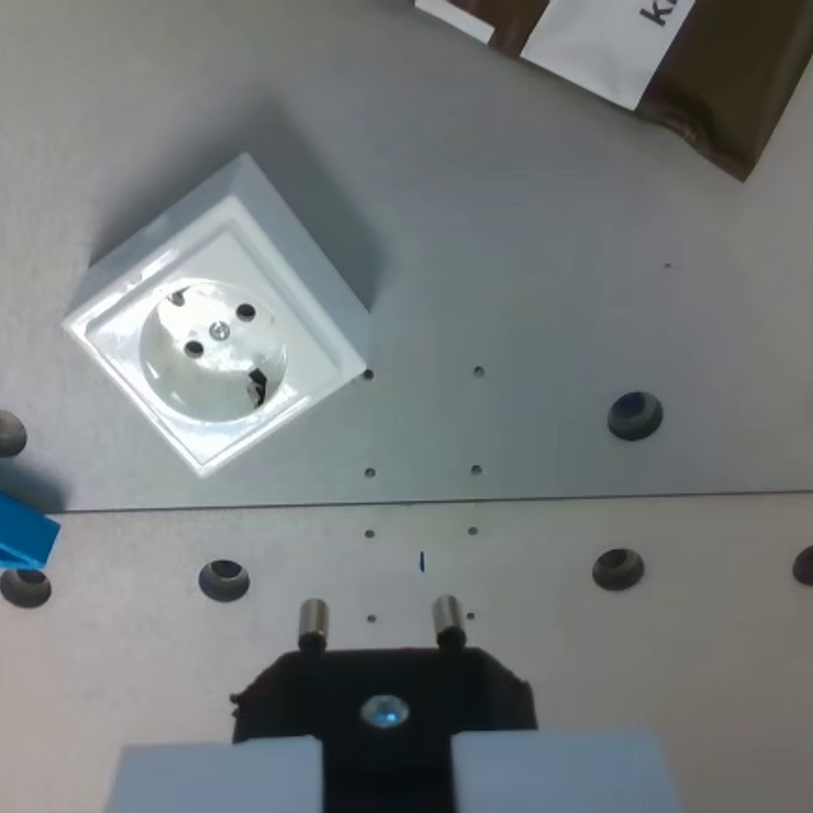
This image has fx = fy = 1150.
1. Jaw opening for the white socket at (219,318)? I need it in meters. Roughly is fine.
Around 0.07 meters.
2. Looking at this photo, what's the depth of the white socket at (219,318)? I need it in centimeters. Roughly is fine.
Around 32 centimeters.
